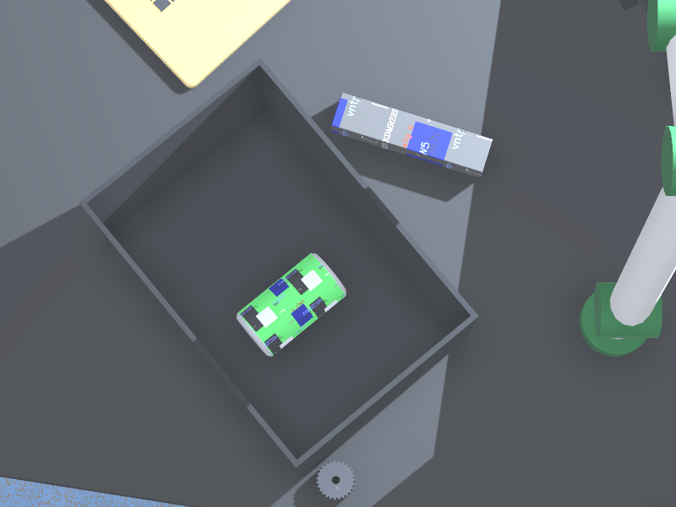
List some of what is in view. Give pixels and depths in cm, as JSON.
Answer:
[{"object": "gear", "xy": [340, 473], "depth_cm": 231.9}, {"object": "box", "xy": [411, 135], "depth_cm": 236.7}]

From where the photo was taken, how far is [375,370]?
7.733 ft

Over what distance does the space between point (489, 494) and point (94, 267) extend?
0.552 meters

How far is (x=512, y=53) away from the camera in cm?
242.1

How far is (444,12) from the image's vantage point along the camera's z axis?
242.9 cm

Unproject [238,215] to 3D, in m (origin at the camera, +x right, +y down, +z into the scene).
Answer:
(-0.121, -0.047, 2.387)

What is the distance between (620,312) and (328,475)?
40.4cm

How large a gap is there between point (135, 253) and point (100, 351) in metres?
0.127

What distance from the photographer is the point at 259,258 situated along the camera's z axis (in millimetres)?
2378

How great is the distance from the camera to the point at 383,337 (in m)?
2.363

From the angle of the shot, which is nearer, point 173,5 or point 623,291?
point 623,291

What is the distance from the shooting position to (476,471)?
2.341 m

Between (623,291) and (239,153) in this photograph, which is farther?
(239,153)

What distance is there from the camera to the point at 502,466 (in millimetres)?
2342

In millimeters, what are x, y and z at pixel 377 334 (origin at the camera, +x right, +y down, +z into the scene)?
(48, 98, 2364)

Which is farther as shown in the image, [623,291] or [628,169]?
[628,169]

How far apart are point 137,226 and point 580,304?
54.8cm

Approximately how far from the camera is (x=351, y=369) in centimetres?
235.7
